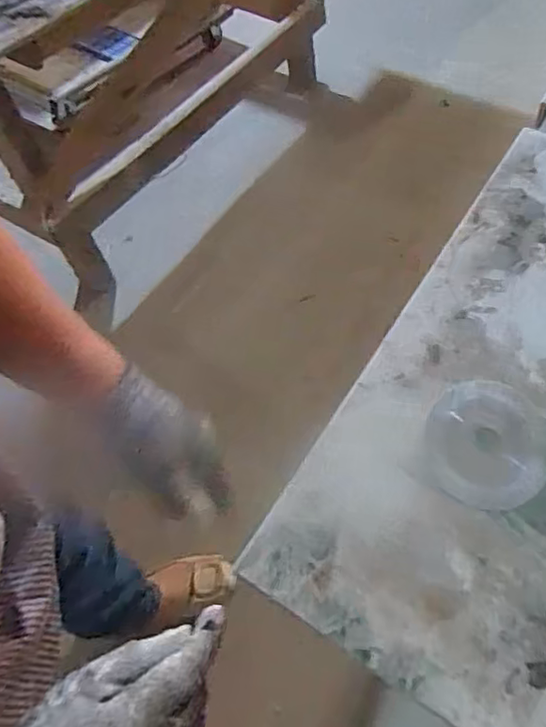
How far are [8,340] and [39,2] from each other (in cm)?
49.6

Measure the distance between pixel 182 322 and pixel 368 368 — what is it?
3.376 feet

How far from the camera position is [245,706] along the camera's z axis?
110.3 cm

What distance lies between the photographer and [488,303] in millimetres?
471

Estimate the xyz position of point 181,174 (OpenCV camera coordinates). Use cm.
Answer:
(-25.4, -56.6, 165.4)

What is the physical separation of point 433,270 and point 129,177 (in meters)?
1.098

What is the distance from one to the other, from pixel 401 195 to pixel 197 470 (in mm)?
1646

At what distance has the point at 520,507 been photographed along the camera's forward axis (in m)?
0.395

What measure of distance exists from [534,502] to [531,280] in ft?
0.655

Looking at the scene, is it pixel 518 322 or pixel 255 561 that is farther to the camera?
pixel 518 322

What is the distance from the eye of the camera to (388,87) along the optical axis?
5.902ft

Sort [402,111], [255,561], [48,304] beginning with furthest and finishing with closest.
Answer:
[402,111] → [48,304] → [255,561]

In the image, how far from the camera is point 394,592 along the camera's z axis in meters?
0.391

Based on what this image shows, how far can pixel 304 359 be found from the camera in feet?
4.591

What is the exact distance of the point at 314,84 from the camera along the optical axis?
1829 mm

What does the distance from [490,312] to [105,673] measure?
1.197 ft

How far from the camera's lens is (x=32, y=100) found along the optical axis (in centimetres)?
162.8

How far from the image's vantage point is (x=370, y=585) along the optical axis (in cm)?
39.5

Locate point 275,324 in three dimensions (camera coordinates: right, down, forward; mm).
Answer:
(21, -111, 1443)

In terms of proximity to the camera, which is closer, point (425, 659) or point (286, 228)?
point (425, 659)

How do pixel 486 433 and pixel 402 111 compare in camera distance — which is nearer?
pixel 486 433

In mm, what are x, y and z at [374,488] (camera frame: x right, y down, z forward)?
(78, 86, 421)

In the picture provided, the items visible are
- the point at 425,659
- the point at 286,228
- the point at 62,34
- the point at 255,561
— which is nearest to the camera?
the point at 425,659
